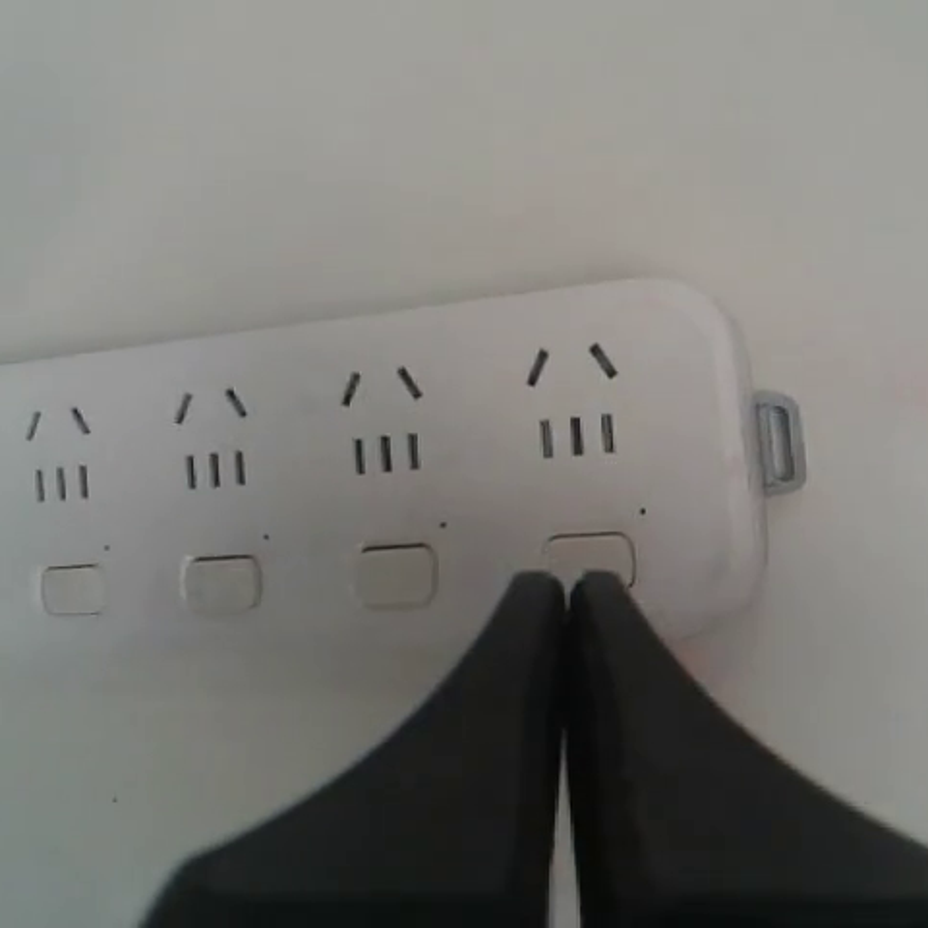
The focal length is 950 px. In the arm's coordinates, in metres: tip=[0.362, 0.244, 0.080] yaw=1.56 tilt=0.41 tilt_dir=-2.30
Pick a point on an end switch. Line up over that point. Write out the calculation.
End switch: pixel (604, 551)
Where the gripper would land: (661, 574)
Gap right in the picture ≈ -0.011 m
Gap up in the picture ≈ 0.004 m
Picture right, in the arm's axes = (cos(yaw), sin(yaw)) = (cos(1.56), sin(1.56)) = (0.011, 1.000)
Picture up, in the arm's axes = (-sin(yaw), cos(yaw)) = (-1.000, 0.011)
Move = gap right × picture right + gap up × picture up = -0.011 × (0.011, 1.000) + 0.004 × (-1.000, 0.011) = (-0.004, -0.011) m
New position = tip + move = (0.362, 0.244) + (-0.004, -0.011) = (0.358, 0.233) m
Length of the move = √((-0.004)² + (-0.011)²) = 0.012 m
Already lined up (within 0.02 m)? 0.012 < 0.02, so yes
